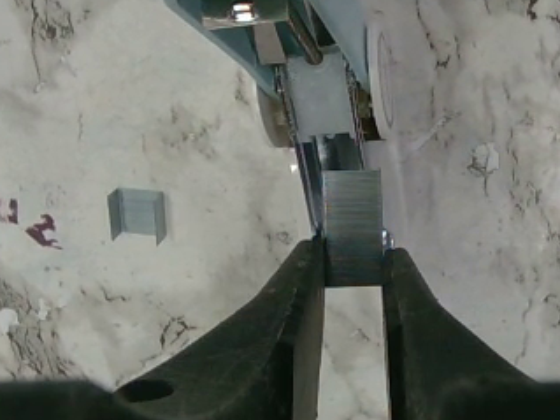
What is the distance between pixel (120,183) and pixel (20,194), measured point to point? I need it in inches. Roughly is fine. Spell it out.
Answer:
One inch.
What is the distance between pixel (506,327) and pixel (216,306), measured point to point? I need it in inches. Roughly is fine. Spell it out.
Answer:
Three inches.
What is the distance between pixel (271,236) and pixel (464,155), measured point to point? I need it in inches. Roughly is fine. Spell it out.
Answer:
Two inches.
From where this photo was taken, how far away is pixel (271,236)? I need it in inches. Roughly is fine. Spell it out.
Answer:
Seven inches.
